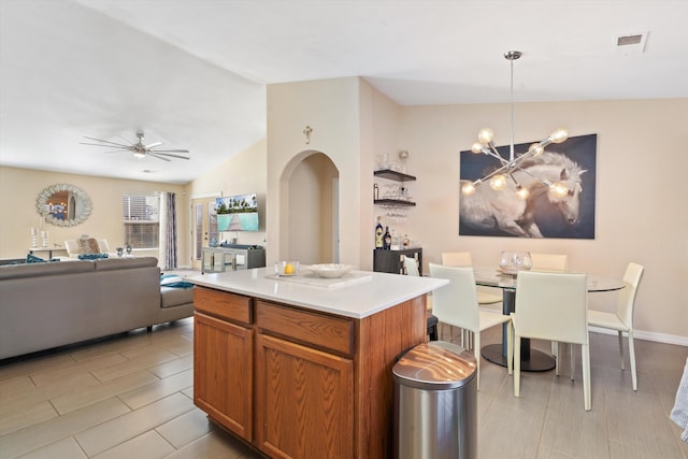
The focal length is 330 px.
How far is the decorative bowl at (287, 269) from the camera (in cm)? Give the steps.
Endpoints: (274, 266), (299, 266)
True size ≈ 15.9 cm
Size in pixels = 299 − 274 = 25 px
Distance = focal length × true size / size in pixels = 330 × 15.9 / 25 = 209.9 cm
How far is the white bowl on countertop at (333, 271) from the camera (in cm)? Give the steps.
Endpoints: (310, 269), (351, 269)
True size ≈ 25.3 cm
Size in pixels = 351 − 310 = 41 px
Distance = focal length × true size / size in pixels = 330 × 25.3 / 41 = 203.6 cm
